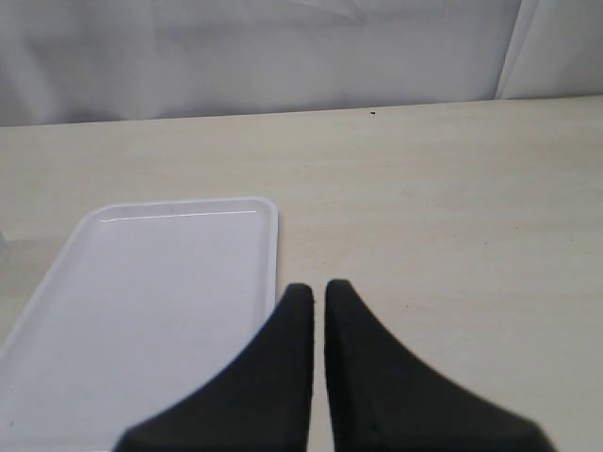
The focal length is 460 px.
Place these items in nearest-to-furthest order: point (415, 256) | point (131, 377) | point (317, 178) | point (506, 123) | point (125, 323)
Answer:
point (131, 377) < point (125, 323) < point (415, 256) < point (317, 178) < point (506, 123)

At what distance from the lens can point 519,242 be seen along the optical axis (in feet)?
1.387

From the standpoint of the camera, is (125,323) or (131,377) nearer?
(131,377)

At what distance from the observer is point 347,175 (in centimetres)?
53.3

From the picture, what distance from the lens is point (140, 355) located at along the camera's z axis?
34.5 centimetres

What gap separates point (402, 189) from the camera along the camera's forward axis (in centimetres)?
50.3

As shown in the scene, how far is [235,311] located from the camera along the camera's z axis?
0.375 m

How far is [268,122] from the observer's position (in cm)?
65.8

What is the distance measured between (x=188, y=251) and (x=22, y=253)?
161 millimetres

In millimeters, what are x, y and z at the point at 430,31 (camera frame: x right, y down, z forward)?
(171, -234, 615)

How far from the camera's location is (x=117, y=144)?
627 millimetres

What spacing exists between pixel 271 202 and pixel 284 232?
4.1 centimetres

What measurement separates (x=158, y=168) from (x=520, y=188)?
0.413 metres

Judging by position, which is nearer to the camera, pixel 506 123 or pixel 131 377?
pixel 131 377

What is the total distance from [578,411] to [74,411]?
32.4 centimetres

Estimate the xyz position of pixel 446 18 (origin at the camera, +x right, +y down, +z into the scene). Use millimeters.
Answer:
(188, -247, 605)

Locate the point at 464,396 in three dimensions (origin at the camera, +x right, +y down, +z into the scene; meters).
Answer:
(0.023, 0.026, 0.065)

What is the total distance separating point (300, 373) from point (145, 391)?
0.287 m

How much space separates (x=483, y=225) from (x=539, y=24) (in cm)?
32.8

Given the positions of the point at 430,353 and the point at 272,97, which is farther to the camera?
the point at 272,97

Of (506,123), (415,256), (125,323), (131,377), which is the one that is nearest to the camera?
(131,377)

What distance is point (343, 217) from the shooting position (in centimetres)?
46.6

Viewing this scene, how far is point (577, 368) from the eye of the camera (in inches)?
12.49
